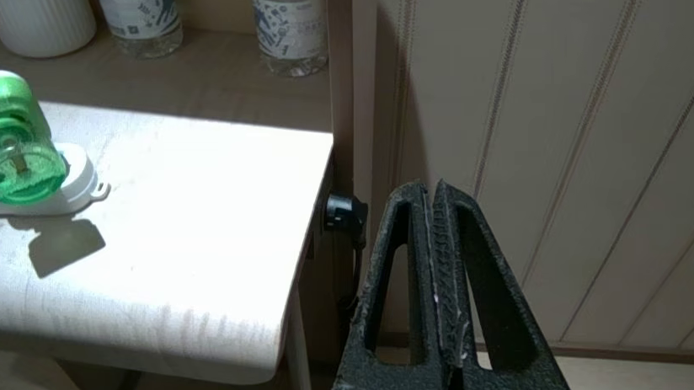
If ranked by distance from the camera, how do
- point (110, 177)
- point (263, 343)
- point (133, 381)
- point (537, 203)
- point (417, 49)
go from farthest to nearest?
point (133, 381) > point (537, 203) > point (417, 49) > point (110, 177) > point (263, 343)

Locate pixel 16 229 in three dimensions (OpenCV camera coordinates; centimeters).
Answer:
(-23.2, 2.5, 39.4)

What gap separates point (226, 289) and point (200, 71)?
0.895 feet

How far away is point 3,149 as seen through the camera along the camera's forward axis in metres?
0.321

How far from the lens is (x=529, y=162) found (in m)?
0.707

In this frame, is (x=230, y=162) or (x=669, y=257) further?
(x=669, y=257)

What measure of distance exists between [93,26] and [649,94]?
2.028ft

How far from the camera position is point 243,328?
1.109ft

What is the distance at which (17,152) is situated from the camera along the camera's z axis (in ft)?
1.042

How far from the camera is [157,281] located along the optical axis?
0.363 metres

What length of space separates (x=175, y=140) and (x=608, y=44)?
463 millimetres

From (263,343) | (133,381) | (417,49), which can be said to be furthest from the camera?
(133,381)

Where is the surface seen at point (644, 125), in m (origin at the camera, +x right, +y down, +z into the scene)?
(0.370, -0.086, 0.653)

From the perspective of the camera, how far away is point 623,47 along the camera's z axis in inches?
23.12

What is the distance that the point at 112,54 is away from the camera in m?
0.574

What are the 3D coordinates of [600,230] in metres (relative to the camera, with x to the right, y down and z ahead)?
(0.382, 0.053, 0.790)

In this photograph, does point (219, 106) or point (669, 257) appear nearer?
point (219, 106)

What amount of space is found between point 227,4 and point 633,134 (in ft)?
1.659

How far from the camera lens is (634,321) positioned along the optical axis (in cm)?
95.2

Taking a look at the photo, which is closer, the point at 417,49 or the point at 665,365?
the point at 417,49

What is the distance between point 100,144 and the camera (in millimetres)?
469

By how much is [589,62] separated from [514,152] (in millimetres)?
143

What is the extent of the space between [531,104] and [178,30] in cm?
39.9
